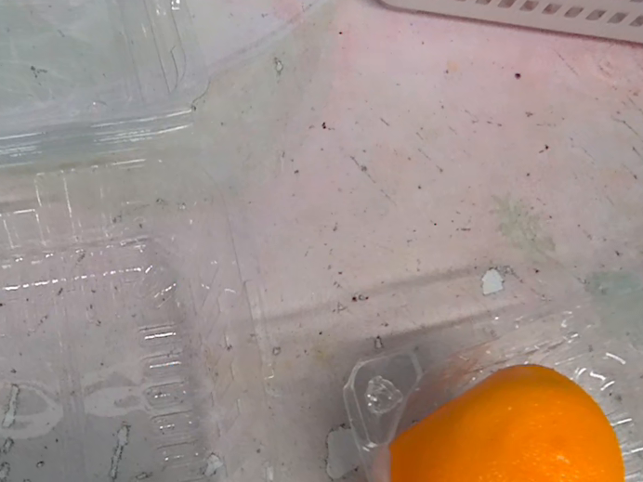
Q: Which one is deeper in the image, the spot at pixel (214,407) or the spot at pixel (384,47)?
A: the spot at pixel (384,47)
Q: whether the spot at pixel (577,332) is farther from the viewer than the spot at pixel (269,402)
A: yes
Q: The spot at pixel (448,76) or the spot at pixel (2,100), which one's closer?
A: the spot at pixel (2,100)
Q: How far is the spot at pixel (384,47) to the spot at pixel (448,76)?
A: 3.3 cm
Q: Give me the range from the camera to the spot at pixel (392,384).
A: 26.4 cm
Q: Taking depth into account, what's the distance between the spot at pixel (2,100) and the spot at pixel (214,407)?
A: 16.0 cm
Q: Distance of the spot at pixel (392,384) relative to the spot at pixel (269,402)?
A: 5.2 cm
